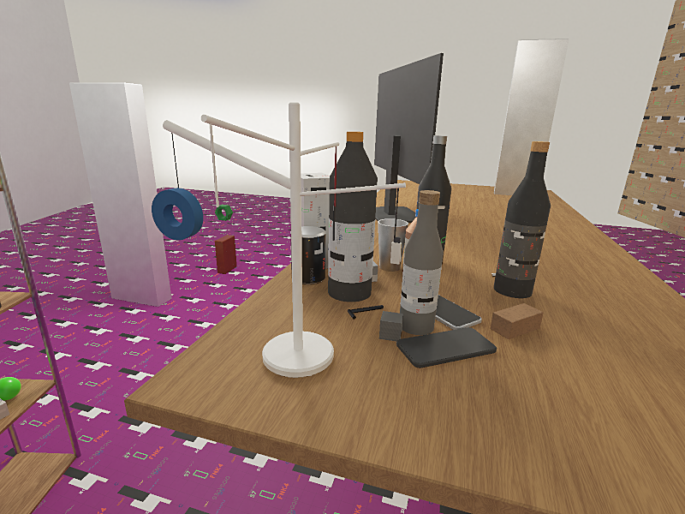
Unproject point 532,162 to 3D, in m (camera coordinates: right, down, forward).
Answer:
(0.352, -0.176, 0.718)

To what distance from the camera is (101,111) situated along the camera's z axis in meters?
2.075

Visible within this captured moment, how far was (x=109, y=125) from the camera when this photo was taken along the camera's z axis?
2.089 meters

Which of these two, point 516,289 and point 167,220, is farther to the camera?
point 516,289

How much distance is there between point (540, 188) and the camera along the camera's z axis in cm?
71.9

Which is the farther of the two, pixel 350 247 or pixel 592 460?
pixel 350 247

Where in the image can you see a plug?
(396, 251)

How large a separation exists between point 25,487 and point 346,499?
1026mm

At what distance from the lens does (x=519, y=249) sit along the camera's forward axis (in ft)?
2.458

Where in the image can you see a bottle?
[422,269]

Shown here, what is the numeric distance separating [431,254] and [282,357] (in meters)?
0.268

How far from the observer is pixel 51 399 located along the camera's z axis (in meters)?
1.624

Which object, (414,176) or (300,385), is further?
(414,176)

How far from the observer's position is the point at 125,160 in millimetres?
2132

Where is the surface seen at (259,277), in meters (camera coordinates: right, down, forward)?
(-0.622, 0.151, 2.907)

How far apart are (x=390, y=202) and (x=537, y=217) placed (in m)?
0.685

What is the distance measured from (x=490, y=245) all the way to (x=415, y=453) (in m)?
0.813

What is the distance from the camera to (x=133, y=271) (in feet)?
7.814

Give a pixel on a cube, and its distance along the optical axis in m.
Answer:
(390, 325), 0.610 m

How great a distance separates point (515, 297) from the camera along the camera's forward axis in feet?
2.559
